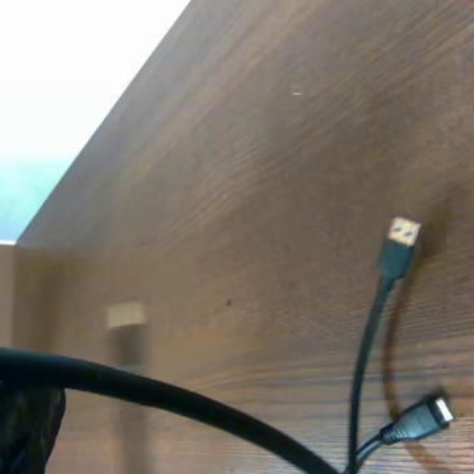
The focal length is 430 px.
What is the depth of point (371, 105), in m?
0.26
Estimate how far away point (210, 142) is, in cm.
39.5
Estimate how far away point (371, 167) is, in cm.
25.6
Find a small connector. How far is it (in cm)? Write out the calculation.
Position in the image: (399, 244)
Endpoints: (388, 277), (407, 220)
Size in pixels = √((407 − 388)² + (277 − 220)²) = 60 px
Physical size ≈ 3.2 cm
Distance from the camera = focal length × physical size / size in pixels = 430 × 3.2 / 60 = 22.9 cm
